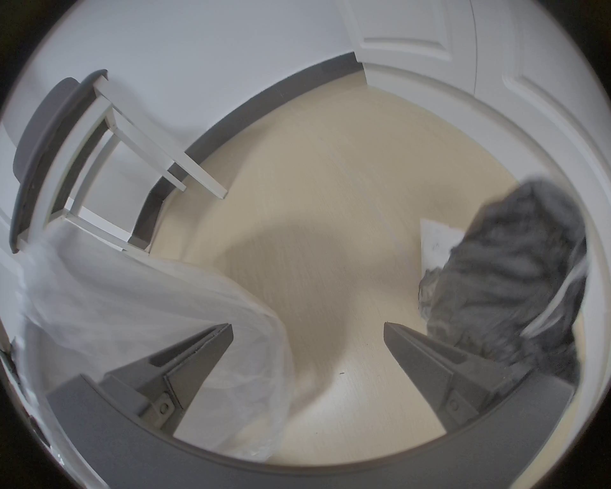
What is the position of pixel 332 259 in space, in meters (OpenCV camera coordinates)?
(0.036, 0.019, 0.223)

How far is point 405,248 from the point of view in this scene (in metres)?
0.188

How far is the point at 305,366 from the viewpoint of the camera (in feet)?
0.593

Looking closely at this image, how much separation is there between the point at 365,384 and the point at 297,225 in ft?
0.790

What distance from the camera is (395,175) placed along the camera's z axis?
23.2 centimetres

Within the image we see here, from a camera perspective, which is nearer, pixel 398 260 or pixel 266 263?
pixel 398 260

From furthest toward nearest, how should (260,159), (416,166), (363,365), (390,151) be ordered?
(260,159) → (390,151) → (416,166) → (363,365)

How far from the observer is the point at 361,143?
28.8 cm

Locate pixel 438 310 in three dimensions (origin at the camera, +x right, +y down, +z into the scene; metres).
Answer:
(0.079, 0.038, 0.077)

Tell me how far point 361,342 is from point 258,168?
427 mm

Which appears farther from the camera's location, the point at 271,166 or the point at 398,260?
the point at 271,166

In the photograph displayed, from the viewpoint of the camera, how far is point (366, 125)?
30.6 cm

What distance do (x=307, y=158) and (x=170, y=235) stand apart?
1.749 ft

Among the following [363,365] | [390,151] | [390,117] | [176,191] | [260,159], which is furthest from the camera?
[176,191]

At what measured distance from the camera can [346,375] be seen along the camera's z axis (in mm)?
159

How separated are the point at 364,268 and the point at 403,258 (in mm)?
51

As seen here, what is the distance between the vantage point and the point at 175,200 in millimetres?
607

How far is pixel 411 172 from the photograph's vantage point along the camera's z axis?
222 millimetres

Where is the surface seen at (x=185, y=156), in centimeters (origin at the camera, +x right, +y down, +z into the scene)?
(-26.5, -19.6, 28.5)

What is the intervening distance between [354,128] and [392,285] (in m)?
0.343

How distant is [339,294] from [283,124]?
0.539 m

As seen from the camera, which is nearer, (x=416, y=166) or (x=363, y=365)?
(x=363, y=365)

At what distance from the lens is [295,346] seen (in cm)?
19.6
